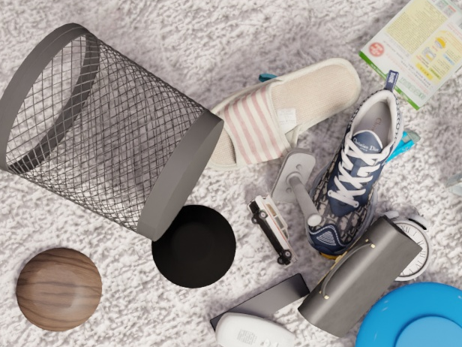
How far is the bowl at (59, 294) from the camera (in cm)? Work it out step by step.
Edges: (15, 289), (101, 289)
Physical span parallel to the image plane: about 12.2 cm
Span in pixels = 101 - 15 = 86 px
Focal length: about 690 px
Distance from the camera = focal length * physical span / span in pixels = 690 * 12.2 / 86 = 97.9 cm
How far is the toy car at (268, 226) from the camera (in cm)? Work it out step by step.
Edges: (255, 197), (292, 261)
Physical span parallel to the image plane: about 10.9 cm
Span in pixels = sqrt((292 - 255)^2 + (261 - 197)^2) = 74 px
Distance from the camera = focal length * physical span / span in pixels = 690 * 10.9 / 74 = 101.6 cm
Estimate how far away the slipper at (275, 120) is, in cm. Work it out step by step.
Edges: (217, 142), (360, 91)
Physical span parallel to the image plane: about 22.3 cm
Span in pixels = sqrt((360 - 217)^2 + (142 - 91)^2) = 152 px
Distance from the camera = focal length * physical span / span in pixels = 690 * 22.3 / 152 = 101.2 cm
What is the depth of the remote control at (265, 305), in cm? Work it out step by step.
Edges: (213, 330), (305, 281)
Physical span parallel to the image plane: about 15.3 cm
Span in pixels = sqrt((305 - 213)^2 + (330 - 281)^2) = 104 px
Distance from the camera = focal length * physical span / span in pixels = 690 * 15.3 / 104 = 101.5 cm
